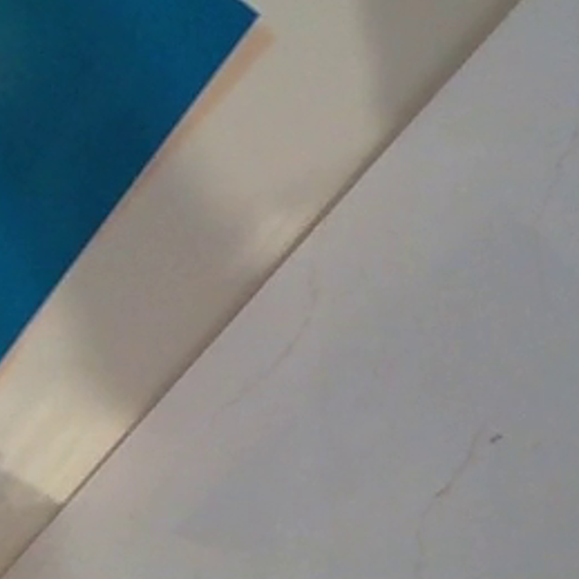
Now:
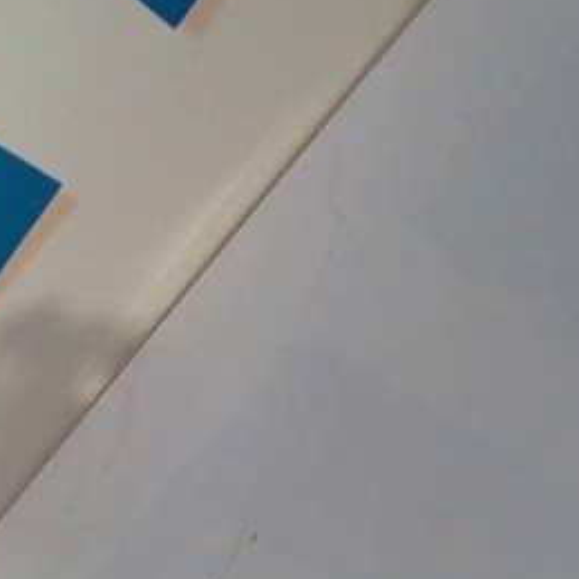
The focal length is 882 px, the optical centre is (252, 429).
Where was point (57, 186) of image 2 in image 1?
[253, 17]
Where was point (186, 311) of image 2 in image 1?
[382, 175]
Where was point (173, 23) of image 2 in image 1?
out of view
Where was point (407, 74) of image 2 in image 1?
out of view
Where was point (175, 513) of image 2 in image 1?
[382, 406]
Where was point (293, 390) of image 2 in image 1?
[540, 265]
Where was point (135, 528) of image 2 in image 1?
[328, 423]
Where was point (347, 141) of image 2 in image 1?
out of view
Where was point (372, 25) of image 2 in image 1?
out of view
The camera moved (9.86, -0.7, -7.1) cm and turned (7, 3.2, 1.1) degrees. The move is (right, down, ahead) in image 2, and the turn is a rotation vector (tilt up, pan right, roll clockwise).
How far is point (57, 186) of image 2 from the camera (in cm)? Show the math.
Same point in image 1: (253, 17)
Lens distortion: small
With the camera's turn undone = (253, 17) rotated by (-7, -3.2, -1.1) degrees = (198, 142)
Disparity in x = 198 − 57 = 141 px
Pixels from centre = 198 − 252 = -54 px
Depth = (focal length × move right − pixels from centre × move ahead) ÷ disparity = (882 × 9.86 − (-54) × (-7.1)) ÷ 141 = (8696.52 − 383.4) ÷ 141 = 8313.12 ÷ 141 = 59.0 cm
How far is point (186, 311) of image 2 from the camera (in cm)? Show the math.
Same point in image 1: (382, 175)
Lens distortion: small
With the camera's turn undone = (382, 175) rotated by (-7, -3.2, -1.1) degrees = (325, 288)
Disparity in x = 325 − 186 = 139 px
Pixels from centre = 325 − 252 = 73 px
Depth = (focal length × move right − pixels from centre × move ahead) ÷ disparity = (882 × 9.86 − 73 × (-7.1)) ÷ 139 = (8696.52 − (-518.3)) ÷ 139 = 9214.82 ÷ 139 = 66.3 cm
